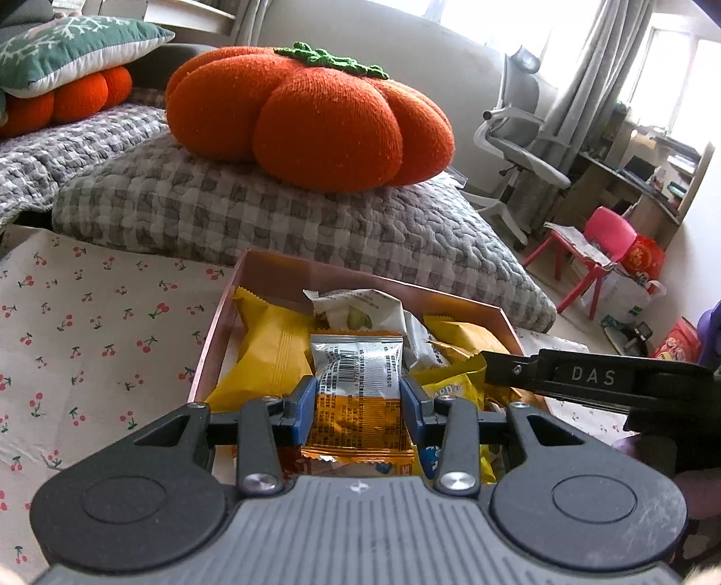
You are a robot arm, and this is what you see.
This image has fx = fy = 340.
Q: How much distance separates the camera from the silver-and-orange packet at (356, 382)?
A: Somewhere near 14.9 centimeters.
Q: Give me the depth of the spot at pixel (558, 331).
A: About 113.9 centimeters from the camera.
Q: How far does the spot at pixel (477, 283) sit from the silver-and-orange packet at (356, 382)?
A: 26.3 centimeters
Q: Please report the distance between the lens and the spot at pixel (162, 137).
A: 33.1 centimeters or so.
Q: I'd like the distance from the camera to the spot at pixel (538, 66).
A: Its depth is about 141.3 centimeters.
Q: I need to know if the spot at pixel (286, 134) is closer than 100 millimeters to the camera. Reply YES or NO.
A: NO
